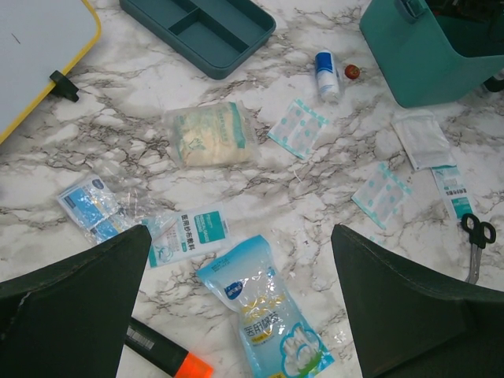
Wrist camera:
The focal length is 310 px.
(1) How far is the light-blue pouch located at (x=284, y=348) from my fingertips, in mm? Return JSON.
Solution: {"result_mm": 242}
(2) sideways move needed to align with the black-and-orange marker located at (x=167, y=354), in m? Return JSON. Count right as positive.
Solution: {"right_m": -0.083}
